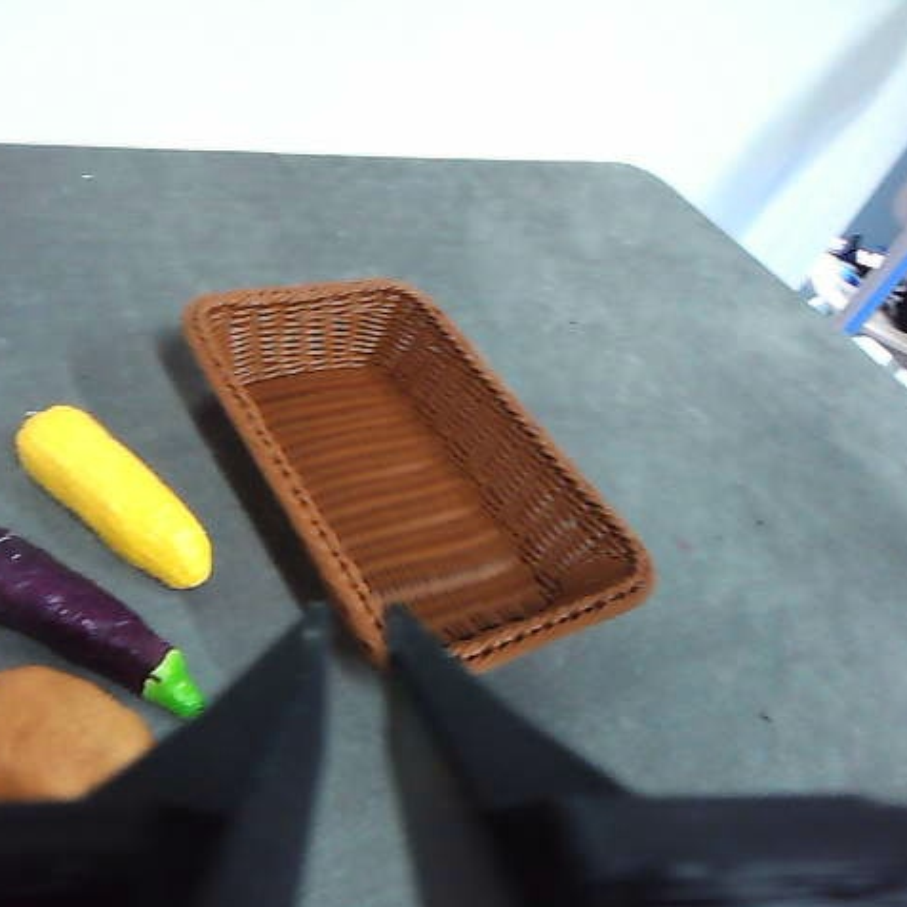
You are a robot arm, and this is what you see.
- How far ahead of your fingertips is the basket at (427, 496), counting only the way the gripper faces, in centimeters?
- 41.2 cm.
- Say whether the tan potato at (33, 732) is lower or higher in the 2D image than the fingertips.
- Lower.
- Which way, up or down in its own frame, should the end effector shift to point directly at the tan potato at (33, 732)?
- Down.
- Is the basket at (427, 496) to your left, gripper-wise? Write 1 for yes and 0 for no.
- 0
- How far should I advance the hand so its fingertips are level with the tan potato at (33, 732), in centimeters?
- 16.0 cm.
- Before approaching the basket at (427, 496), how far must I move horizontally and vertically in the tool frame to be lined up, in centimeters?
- Right: 4.8 cm, down: 15.2 cm.
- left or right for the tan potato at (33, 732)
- Left.
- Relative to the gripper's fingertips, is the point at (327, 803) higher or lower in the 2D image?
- Lower.
